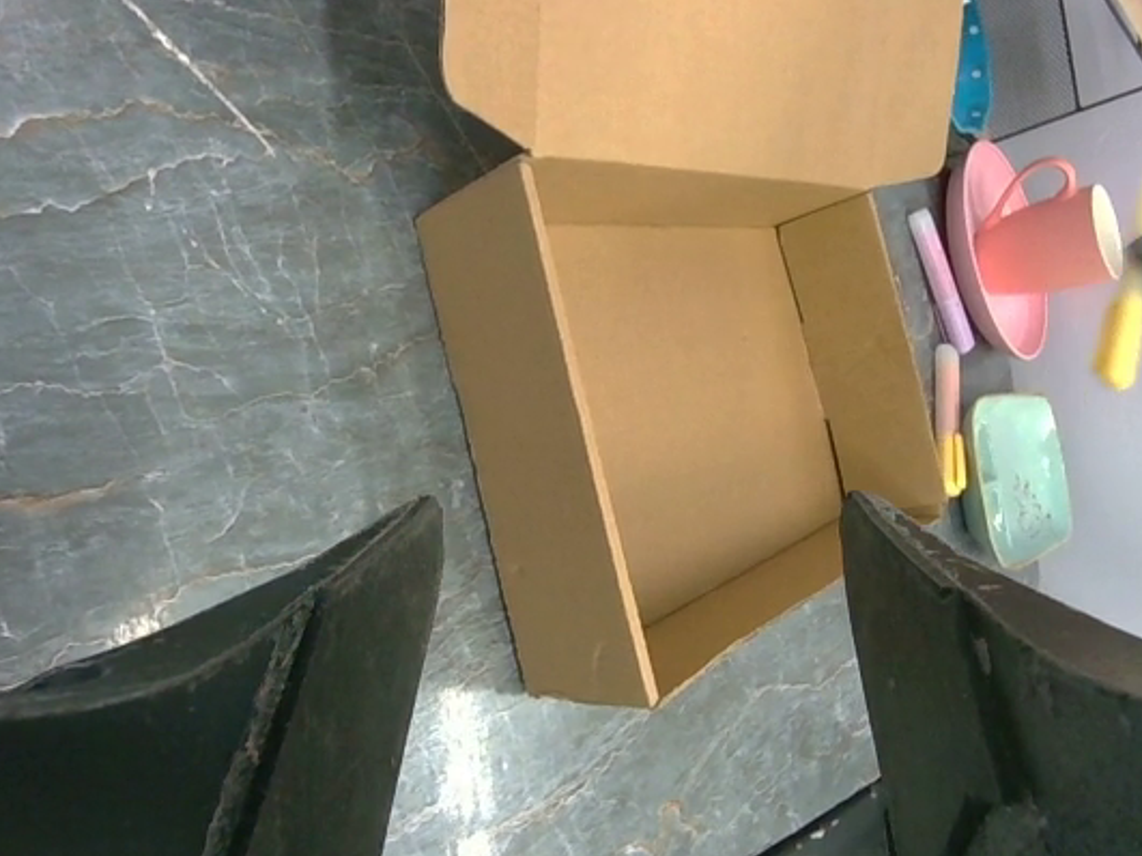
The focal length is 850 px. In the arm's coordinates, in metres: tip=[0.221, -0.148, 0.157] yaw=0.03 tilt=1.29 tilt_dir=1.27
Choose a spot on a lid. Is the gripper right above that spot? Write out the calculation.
Lid: pixel (762, 33)
Where the gripper would land: (261, 559)
Offset right in the picture ~ 0.142 m
Offset up in the picture ~ 0.218 m
Picture right, in the arm's axes = (cos(yaw), sin(yaw)) = (cos(0.03), sin(0.03)) = (1.000, 0.030)
Picture up, in the arm's axes = (-sin(yaw), cos(yaw)) = (-0.030, 1.000)
Move = offset right * picture right + offset up * picture up = 0.142 * (1.000, 0.030) + 0.218 * (-0.030, 1.000) = (0.135, 0.222) m
Target = tip + move = (0.221, -0.148) + (0.135, 0.222) = (0.356, 0.074) m
Distance to move = sqrt(0.135**2 + 0.222**2) = 0.260 m
Lined up (within 0.02 m)? 0.260 >= 0.02, so no
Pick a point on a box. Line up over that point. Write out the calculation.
Box: pixel (710, 61)
Where the gripper would land: (261, 559)
Offset right in the picture ~ 0.114 m
Offset up in the picture ~ 0.192 m
Picture right, in the arm's axes = (cos(yaw), sin(yaw)) = (cos(0.03), sin(0.03)) = (1.000, 0.030)
Picture up, in the arm's axes = (-sin(yaw), cos(yaw)) = (-0.030, 1.000)
Move = offset right * picture right + offset up * picture up = 0.114 * (1.000, 0.030) + 0.192 * (-0.030, 1.000) = (0.108, 0.195) m
Target = tip + move = (0.221, -0.148) + (0.108, 0.195) = (0.329, 0.047) m
Distance to move = sqrt(0.108**2 + 0.195**2) = 0.223 m
Lined up already (within 0.02 m)? 0.223 >= 0.02, so no
